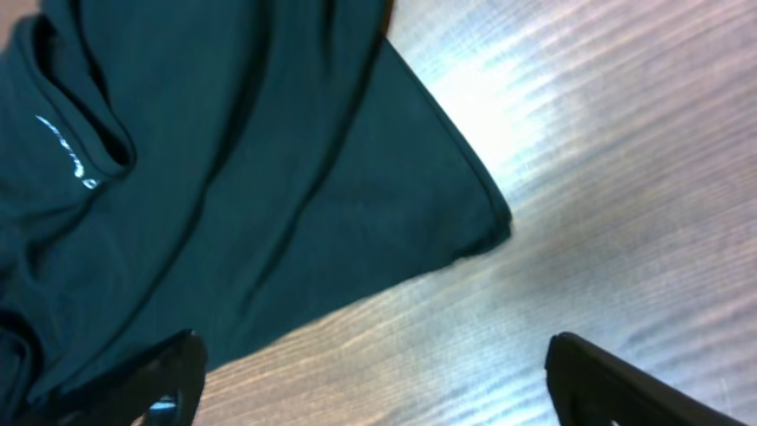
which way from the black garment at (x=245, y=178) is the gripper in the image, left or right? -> right
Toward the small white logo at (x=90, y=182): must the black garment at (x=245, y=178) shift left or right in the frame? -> left
